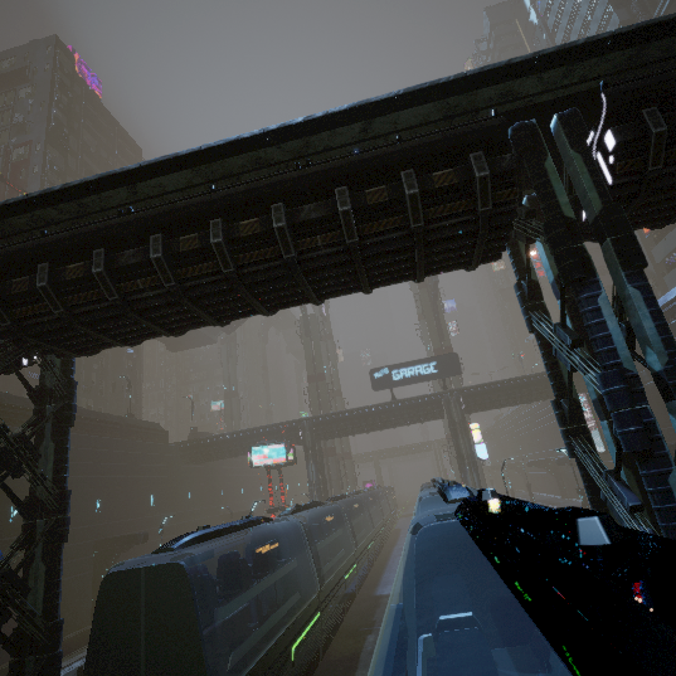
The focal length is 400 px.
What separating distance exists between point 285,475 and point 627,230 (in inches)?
2596

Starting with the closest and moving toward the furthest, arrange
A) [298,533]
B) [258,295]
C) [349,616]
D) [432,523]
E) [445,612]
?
1. [445,612]
2. [432,523]
3. [258,295]
4. [298,533]
5. [349,616]

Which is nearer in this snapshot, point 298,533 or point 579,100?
point 579,100

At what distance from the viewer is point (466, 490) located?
805 centimetres

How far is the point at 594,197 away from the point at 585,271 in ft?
5.12

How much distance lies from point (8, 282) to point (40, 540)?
621 cm

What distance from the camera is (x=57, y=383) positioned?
37.5 ft

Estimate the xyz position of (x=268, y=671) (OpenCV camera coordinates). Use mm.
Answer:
(-1697, 8247, 9772)

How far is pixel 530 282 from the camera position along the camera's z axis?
9.51 meters

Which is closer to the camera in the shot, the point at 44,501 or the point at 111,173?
the point at 111,173

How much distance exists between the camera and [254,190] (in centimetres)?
838

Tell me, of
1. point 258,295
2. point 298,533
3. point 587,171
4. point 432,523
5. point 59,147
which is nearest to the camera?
point 432,523

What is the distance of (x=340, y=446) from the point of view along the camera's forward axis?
56485 mm

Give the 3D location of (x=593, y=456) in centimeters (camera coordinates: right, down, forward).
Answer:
(529, 245, 807)

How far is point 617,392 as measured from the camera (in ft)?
20.7

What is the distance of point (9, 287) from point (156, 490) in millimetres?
30511

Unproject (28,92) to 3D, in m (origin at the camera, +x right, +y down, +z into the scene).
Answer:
(-35.51, -28.18, 48.47)

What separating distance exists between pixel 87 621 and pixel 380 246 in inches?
1227

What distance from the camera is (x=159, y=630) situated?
7.94m

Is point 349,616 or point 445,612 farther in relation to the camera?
point 349,616

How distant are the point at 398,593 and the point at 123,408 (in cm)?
3660

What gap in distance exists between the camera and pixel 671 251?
119ft

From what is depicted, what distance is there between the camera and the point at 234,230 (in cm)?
845
